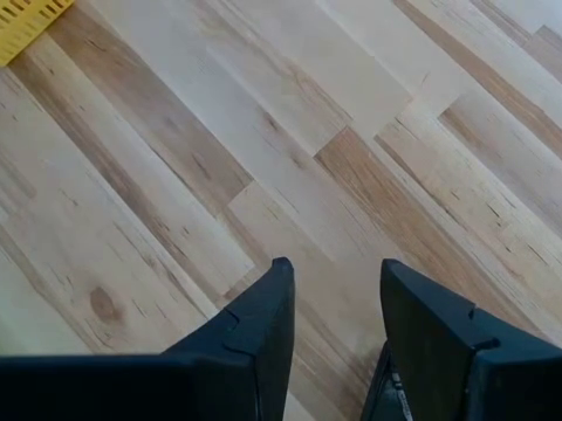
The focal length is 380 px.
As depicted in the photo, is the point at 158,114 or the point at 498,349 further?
the point at 158,114

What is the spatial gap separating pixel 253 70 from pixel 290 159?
8.0 cm

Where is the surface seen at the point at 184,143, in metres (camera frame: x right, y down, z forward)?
(-0.077, -0.054, 0.310)

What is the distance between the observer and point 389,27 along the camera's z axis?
0.298m

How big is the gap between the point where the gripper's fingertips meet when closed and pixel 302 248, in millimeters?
181

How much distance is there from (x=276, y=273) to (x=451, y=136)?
242 mm

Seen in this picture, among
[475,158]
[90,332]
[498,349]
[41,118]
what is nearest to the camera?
[498,349]

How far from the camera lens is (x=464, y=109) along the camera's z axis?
283mm

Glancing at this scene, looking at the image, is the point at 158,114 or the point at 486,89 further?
the point at 158,114

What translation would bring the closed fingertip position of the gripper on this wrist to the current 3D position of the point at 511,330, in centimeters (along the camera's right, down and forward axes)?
(2.2, 0.2, -4.5)

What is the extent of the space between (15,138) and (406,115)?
32.1 cm

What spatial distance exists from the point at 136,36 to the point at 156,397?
350 mm

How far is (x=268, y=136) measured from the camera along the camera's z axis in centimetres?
30.2

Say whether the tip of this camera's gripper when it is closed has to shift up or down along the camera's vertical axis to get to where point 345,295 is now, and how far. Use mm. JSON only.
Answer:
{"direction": "down", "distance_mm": 45}

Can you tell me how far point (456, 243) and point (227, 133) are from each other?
0.195 m

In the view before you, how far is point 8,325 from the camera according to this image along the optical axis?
312mm

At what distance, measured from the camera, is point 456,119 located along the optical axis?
0.283 meters

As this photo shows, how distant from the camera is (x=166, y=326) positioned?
0.296 metres

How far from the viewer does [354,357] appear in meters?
0.276

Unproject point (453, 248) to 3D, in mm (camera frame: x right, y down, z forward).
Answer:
(129, 28, 274)

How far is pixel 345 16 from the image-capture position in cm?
30.3

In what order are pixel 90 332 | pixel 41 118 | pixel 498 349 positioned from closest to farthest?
pixel 498 349 < pixel 90 332 < pixel 41 118

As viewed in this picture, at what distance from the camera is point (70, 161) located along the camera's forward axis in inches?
12.63

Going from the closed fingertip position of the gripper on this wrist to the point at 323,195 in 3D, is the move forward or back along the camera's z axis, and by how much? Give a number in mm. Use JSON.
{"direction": "forward", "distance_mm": 183}

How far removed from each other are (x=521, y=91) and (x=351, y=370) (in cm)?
24.8

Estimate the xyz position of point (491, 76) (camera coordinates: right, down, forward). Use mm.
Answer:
(164, -104, 283)

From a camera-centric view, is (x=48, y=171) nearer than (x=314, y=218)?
No
